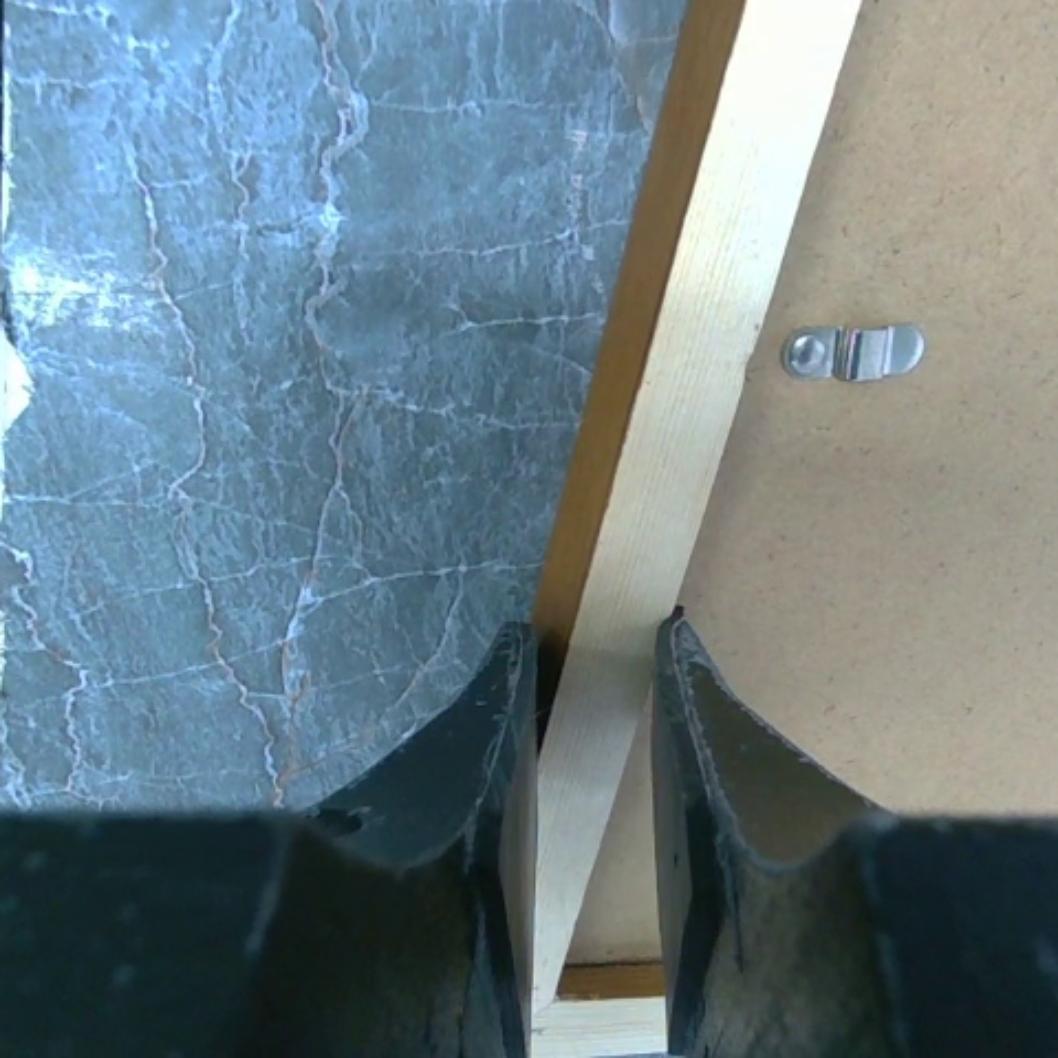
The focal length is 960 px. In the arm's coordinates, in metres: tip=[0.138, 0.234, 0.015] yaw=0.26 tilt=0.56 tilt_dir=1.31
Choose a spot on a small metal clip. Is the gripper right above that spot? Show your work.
Small metal clip: pixel (851, 353)
Spot straight below the gripper: (600, 639)
Error right in the image: about 0.040 m
Error up in the image: about 0.042 m
Image right, in the arm's axes = (cos(yaw), sin(yaw)) = (cos(0.26), sin(0.26)) = (0.966, 0.257)
Image up, in the arm's axes = (-sin(yaw), cos(yaw)) = (-0.257, 0.966)
Move = error right * image right + error up * image up = 0.040 * (0.966, 0.257) + 0.042 * (-0.257, 0.966) = (0.028, 0.051) m
Goal = tip + move = (0.138, 0.234) + (0.028, 0.051) = (0.166, 0.285) m
Length of the move = sqrt(0.028^2 + 0.051^2) = 0.058 m
Lined up (within 0.02 m)? 0.058 >= 0.02, so no
